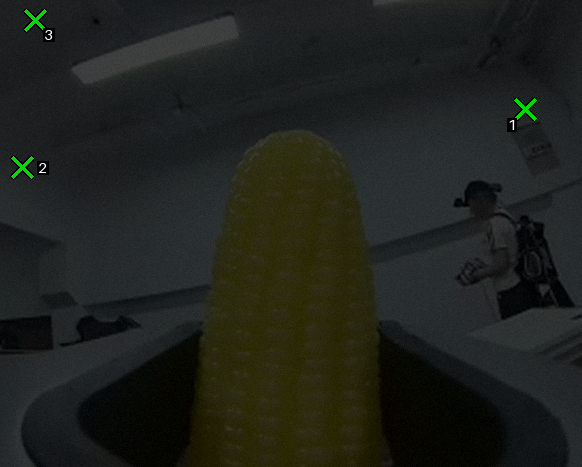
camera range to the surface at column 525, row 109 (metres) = 2.92
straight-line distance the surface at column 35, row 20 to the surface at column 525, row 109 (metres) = 4.83
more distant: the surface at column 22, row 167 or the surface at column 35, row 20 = surface at column 22, row 167
